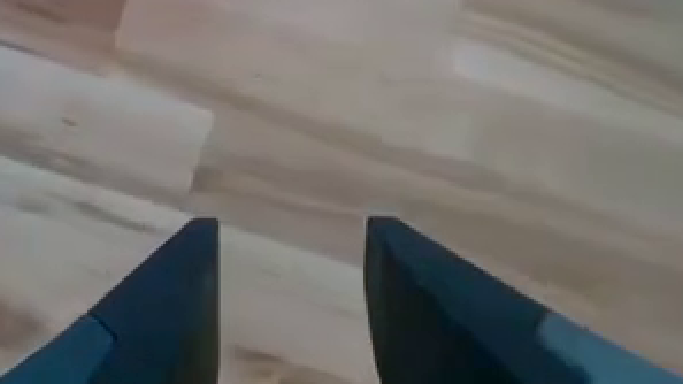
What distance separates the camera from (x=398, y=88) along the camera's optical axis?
321 mm

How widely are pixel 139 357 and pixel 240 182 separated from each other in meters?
0.246

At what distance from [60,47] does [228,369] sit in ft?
0.494

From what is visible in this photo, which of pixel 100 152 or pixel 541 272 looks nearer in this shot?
pixel 100 152

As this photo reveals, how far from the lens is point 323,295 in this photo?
12.29 inches

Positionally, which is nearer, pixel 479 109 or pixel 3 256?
pixel 3 256

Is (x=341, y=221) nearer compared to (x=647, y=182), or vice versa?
(x=341, y=221)

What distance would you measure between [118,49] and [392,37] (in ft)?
0.383

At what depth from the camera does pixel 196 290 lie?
0.265ft

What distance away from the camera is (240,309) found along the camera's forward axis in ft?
1.007

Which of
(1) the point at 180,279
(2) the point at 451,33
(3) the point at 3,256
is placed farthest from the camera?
(2) the point at 451,33

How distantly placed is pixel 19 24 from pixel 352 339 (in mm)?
192

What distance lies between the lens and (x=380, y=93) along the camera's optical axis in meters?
0.320

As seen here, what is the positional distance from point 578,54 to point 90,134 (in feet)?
0.690

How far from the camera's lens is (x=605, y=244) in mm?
331

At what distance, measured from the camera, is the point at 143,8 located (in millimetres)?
306

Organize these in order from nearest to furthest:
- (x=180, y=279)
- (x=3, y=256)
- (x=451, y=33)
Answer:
(x=180, y=279) < (x=3, y=256) < (x=451, y=33)

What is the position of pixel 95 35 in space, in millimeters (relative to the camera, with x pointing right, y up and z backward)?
(-104, 66, -303)

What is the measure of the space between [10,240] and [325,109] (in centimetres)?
14.2

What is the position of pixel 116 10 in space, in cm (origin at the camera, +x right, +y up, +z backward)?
(-9.6, 7.7, -30.5)

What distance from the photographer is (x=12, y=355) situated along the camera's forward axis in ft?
0.958

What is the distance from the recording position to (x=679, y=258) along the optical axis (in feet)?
1.100

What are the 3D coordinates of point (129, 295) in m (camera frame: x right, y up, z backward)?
(-0.023, -0.011, -0.078)
